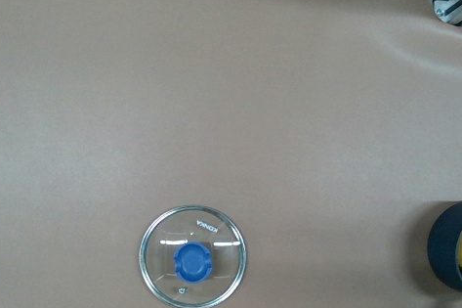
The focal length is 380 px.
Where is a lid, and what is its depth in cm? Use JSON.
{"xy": [192, 251], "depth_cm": 56.9}
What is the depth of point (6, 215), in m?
0.601
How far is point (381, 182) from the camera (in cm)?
64.1
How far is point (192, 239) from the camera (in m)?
0.621
